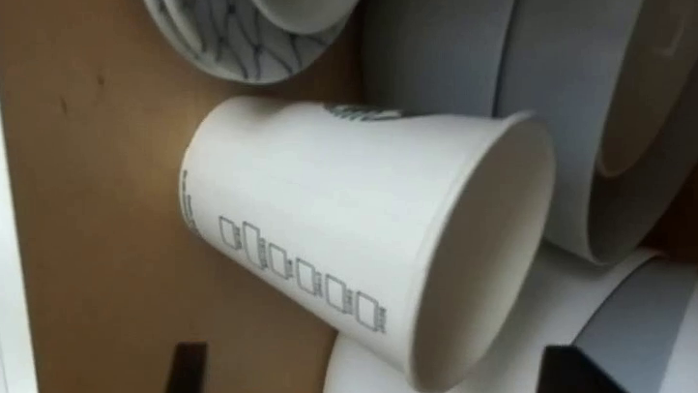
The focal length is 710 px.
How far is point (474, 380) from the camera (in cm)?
28.8
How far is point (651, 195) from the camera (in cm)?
30.6
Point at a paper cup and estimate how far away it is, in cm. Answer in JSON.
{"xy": [376, 206], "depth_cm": 17.4}
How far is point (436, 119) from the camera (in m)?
0.185
